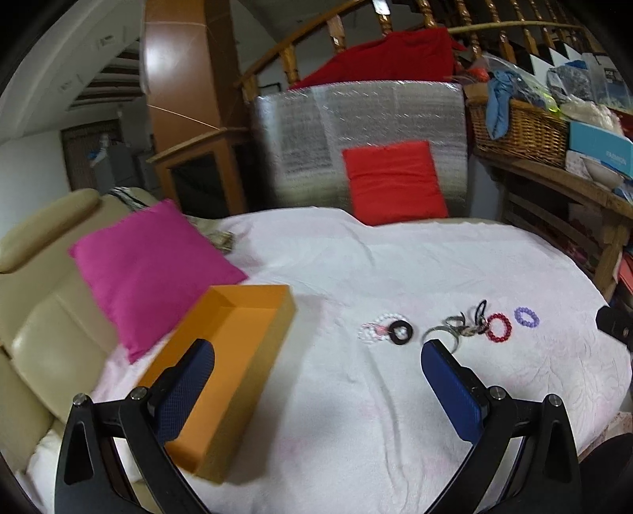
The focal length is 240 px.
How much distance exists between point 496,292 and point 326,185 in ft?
3.07

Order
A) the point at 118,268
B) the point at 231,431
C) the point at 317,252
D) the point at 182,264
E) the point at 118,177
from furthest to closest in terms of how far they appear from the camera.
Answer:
the point at 118,177 > the point at 317,252 > the point at 182,264 > the point at 118,268 > the point at 231,431

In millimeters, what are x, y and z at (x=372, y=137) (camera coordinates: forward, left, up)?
(977, -262, 614)

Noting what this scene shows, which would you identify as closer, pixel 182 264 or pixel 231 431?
pixel 231 431

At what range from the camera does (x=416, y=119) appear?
0.89 meters

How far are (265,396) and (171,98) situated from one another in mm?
1203

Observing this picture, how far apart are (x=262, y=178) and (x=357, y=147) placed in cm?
49.7

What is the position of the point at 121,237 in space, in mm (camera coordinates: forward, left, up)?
(470, 495, 87)

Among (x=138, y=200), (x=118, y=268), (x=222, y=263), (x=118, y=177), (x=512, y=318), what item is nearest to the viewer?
(x=512, y=318)

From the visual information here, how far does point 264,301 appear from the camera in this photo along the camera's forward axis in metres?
0.50

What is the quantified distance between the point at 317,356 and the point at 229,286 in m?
0.25

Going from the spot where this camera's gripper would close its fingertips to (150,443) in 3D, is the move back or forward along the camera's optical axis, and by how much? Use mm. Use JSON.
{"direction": "back", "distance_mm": 89}

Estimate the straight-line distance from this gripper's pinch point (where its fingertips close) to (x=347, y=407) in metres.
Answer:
0.23

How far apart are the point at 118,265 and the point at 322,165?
95.9 cm

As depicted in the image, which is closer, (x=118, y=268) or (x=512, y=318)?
(x=512, y=318)

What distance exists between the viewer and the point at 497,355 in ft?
0.96

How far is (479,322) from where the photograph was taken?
35.9cm

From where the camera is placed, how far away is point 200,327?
47.0cm

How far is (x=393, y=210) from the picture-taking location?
0.90 m

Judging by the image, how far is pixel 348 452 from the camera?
239 millimetres

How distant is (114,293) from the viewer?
412 mm

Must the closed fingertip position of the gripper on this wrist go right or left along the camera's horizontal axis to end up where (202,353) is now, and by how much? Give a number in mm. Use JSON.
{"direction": "left", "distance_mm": 51}

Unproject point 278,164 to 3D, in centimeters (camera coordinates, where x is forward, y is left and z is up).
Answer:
(110.5, 18.2, 52.3)

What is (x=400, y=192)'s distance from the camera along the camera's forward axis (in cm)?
90.6

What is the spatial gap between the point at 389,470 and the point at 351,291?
36.3 centimetres

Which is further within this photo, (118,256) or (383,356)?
(118,256)

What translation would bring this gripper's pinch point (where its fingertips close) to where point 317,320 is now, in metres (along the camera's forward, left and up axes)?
(0.327, -0.003, -0.060)
